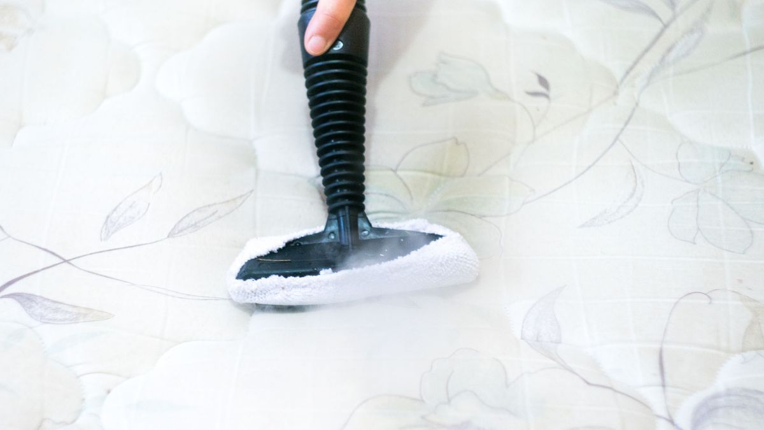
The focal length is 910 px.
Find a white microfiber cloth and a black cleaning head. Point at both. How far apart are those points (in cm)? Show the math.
White microfiber cloth: pixel (360, 279), depth ≈ 53.5 cm
Black cleaning head: pixel (336, 250), depth ≈ 54.8 cm
Difference across the image ≈ 2.2 cm
Depth difference = 54.8 - 53.5 = 1.3 cm
Total distance = √(difference across the image² + depth difference²) = √(2.2² + 1.3²) = 2.6 cm
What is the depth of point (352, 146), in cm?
55.8
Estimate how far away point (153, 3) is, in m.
0.64
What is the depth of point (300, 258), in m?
0.55
